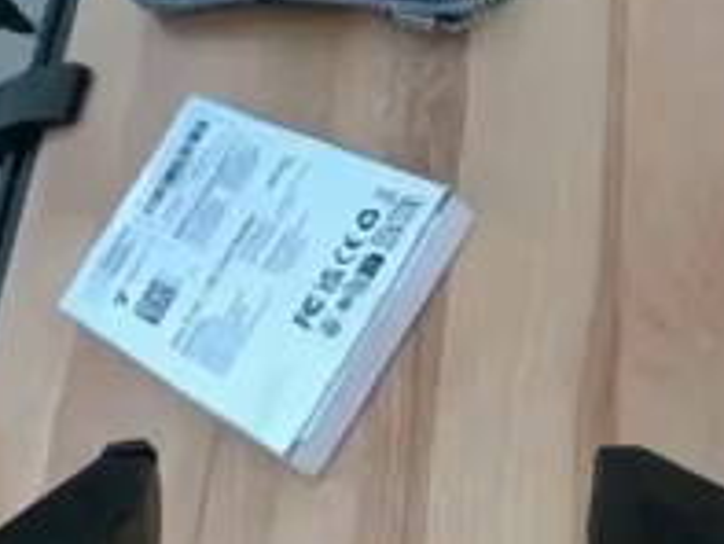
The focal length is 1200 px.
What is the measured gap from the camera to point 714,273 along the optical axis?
0.943ft

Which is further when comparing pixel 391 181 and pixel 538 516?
pixel 391 181

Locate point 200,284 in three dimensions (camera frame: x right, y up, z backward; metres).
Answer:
(-0.048, -0.004, -0.349)

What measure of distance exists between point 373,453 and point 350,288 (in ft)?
0.144

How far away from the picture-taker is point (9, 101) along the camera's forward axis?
1.529ft

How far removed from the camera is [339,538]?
30.8 centimetres

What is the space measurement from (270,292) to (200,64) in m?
0.124

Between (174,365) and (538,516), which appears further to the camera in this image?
(174,365)

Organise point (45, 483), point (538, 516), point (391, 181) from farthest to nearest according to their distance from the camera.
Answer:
point (45, 483) → point (391, 181) → point (538, 516)

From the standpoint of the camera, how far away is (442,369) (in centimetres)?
31.4

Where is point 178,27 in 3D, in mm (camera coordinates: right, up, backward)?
(-69, 91, -440)

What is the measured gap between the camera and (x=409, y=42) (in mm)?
373

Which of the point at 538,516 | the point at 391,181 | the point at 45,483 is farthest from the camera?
the point at 45,483

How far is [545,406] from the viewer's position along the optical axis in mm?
294

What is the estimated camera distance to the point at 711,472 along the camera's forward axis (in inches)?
10.51

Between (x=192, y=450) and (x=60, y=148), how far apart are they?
0.508 ft

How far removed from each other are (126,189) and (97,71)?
0.219 ft

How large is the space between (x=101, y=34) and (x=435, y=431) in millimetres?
241

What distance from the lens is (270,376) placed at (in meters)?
0.320

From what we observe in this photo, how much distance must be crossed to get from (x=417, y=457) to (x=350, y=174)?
3.26 inches

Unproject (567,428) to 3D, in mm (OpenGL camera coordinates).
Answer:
(48, -37, -289)

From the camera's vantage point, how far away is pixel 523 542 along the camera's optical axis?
28.1 cm

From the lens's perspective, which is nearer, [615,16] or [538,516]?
[538,516]
